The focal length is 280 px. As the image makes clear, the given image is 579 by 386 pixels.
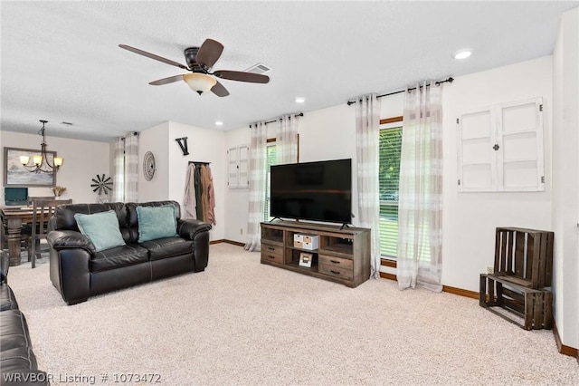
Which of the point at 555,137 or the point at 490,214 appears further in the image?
the point at 490,214

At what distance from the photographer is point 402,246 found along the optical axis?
11.3 ft

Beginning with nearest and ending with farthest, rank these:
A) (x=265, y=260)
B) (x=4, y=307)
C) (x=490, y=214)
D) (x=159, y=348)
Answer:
(x=4, y=307), (x=159, y=348), (x=490, y=214), (x=265, y=260)

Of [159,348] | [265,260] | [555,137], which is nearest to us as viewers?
[159,348]

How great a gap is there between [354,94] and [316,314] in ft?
9.23

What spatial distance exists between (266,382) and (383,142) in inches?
124

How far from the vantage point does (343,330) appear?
236 centimetres

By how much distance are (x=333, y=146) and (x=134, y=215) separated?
9.99ft

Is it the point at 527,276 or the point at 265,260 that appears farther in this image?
the point at 265,260

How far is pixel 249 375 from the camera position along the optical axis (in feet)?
5.85

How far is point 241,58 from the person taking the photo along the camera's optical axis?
2.75 m

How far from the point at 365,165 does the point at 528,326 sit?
230cm

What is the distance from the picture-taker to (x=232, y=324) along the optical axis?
8.00ft

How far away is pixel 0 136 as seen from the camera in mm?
5910

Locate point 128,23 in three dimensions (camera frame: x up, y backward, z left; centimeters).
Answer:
(132, -218, 125)

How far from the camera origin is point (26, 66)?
2934 millimetres

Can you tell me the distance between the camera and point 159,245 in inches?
140

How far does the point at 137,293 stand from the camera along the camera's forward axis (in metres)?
3.16

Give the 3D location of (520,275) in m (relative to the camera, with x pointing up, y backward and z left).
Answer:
(-0.78, -2.66, -2.19)

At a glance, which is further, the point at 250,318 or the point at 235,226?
the point at 235,226

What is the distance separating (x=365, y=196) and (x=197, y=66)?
2563 mm

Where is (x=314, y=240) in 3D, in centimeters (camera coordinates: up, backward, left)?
(-66, -391, -35)

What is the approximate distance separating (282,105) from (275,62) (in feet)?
4.85
